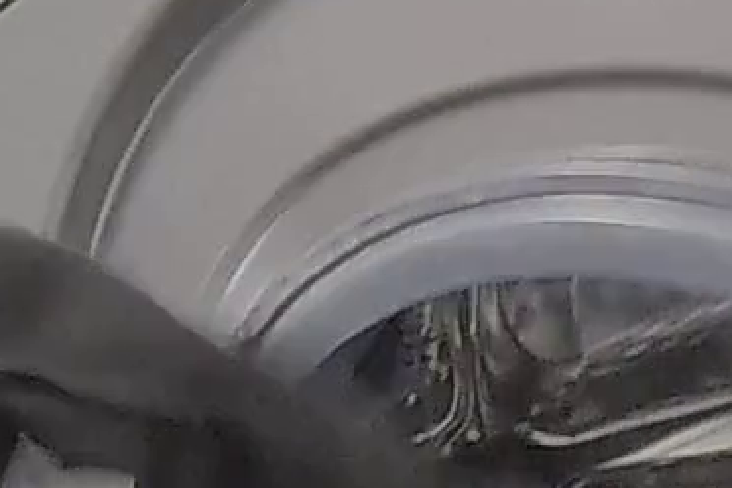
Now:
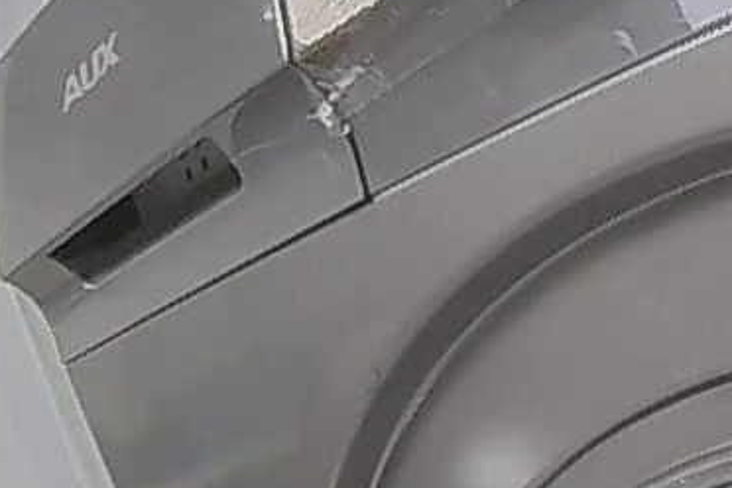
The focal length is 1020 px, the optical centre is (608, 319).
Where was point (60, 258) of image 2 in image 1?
out of view
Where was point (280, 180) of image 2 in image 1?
out of view
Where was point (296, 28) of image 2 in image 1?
out of view
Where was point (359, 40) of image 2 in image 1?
out of view
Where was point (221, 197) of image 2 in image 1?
out of view
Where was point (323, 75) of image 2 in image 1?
out of view
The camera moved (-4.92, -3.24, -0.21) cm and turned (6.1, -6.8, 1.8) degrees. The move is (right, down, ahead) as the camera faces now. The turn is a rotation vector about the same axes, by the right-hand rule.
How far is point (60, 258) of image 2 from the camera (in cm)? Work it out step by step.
Same point in image 1: out of view, so can't triangulate
Depth by eye ~ 35.3 cm
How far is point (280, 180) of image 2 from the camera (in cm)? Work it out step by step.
Same point in image 1: out of view, so can't triangulate
Depth by eye ~ 27.6 cm
